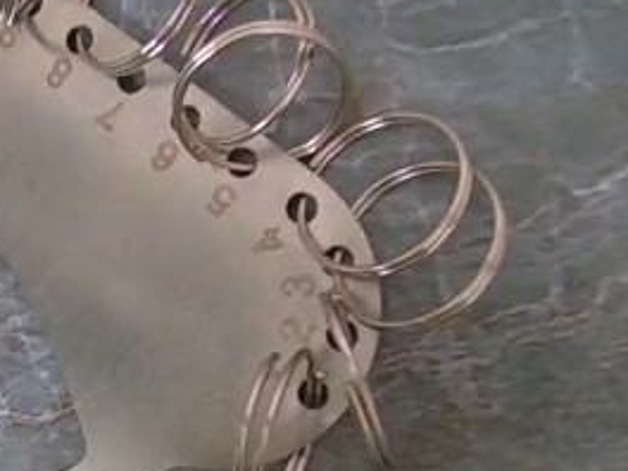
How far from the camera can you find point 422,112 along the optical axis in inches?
4.94

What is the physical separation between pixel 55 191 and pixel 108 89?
0.054 feet

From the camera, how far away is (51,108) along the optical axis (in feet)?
0.432

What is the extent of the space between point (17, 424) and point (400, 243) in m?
0.060

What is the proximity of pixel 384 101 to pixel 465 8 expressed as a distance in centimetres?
1.5

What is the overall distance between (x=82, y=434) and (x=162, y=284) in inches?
0.96

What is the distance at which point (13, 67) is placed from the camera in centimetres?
13.3

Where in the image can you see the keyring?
[315,391]

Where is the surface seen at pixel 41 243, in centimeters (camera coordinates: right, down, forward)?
(-3.9, 0.1, 13.1)

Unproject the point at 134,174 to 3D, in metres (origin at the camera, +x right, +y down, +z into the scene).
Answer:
(-0.025, -0.009, 0.129)

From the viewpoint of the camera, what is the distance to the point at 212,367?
0.126 m

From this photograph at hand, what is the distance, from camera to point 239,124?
0.128 metres

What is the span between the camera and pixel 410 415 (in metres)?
0.122

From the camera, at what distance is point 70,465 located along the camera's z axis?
0.127 metres

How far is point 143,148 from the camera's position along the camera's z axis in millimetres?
129
